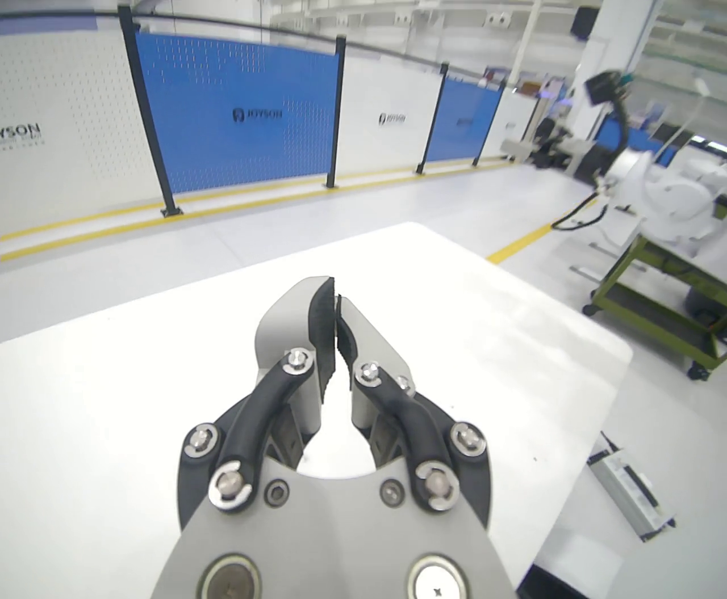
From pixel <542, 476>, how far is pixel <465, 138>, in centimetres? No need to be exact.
425 cm.
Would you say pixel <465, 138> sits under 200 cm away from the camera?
No.
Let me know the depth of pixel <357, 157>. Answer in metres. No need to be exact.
2.69 m.
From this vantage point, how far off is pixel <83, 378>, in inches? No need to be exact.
13 in.
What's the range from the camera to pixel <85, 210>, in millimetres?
1584 mm.
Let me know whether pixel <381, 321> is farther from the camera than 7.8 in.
Yes.
